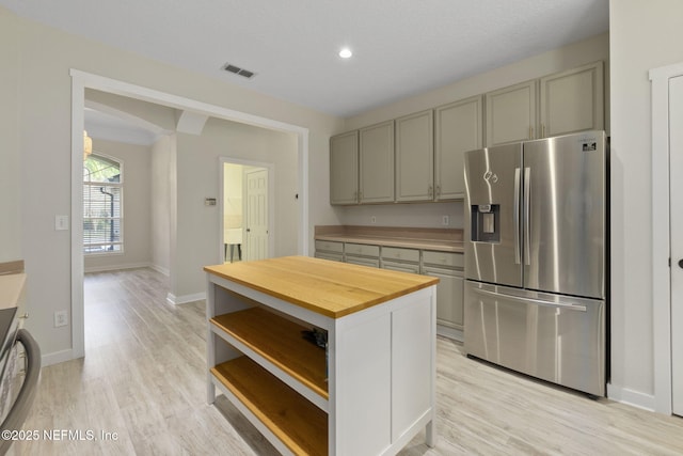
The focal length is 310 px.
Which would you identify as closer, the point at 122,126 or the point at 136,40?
the point at 136,40

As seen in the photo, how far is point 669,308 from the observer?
1859 mm

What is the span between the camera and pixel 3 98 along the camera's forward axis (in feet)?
7.30

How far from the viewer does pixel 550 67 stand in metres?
2.82

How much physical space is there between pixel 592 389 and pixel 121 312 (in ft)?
15.5

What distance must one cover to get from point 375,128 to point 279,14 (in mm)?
1933

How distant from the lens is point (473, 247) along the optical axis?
2.60 m

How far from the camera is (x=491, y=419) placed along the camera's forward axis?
1.85 metres

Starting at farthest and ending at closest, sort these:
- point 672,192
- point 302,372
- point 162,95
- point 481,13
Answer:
point 162,95 → point 481,13 → point 672,192 → point 302,372

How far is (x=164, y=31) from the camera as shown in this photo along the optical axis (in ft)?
8.30

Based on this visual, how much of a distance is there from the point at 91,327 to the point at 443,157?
4.16 metres

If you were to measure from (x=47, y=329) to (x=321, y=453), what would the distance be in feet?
8.40

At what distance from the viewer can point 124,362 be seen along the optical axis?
2545 millimetres

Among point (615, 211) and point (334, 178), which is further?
point (334, 178)

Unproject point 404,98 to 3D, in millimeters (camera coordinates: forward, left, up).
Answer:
(3928, -803, 1632)

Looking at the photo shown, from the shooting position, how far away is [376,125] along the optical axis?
13.1ft

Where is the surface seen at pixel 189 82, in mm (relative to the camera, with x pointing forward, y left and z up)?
(3201, 1567, 1495)

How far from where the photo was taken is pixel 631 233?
1971 mm

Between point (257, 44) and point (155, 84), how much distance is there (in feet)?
3.63

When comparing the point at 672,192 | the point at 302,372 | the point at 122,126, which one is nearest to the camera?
the point at 302,372

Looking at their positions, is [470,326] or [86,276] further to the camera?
[86,276]

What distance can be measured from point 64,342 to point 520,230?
373 cm

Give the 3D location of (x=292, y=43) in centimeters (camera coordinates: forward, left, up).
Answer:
(271, 42, 161)
